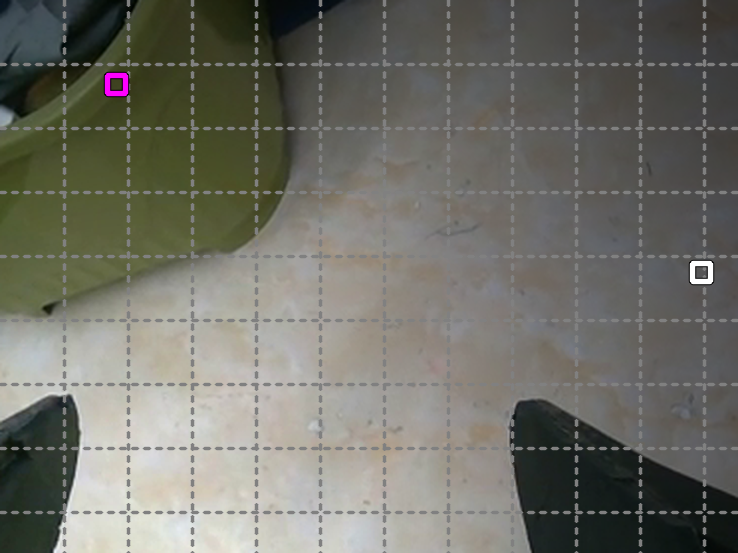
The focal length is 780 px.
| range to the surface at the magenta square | 30.2 centimetres |
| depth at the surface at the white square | 35.8 centimetres |
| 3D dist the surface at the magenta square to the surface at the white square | 26.5 centimetres |
